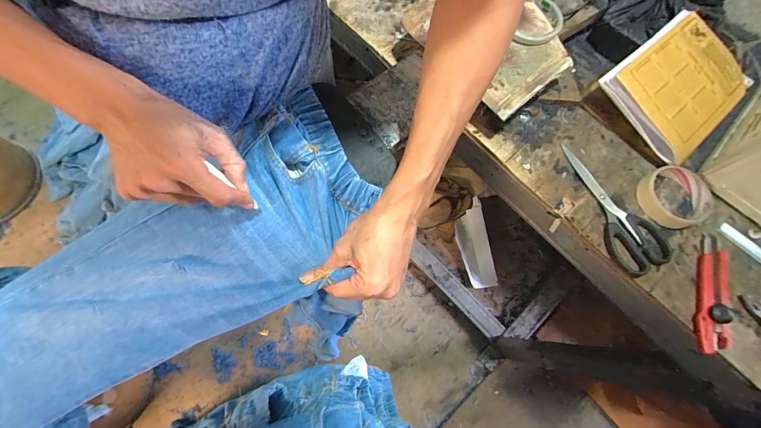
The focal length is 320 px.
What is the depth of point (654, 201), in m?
0.412
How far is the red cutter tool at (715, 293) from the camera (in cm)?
39.1
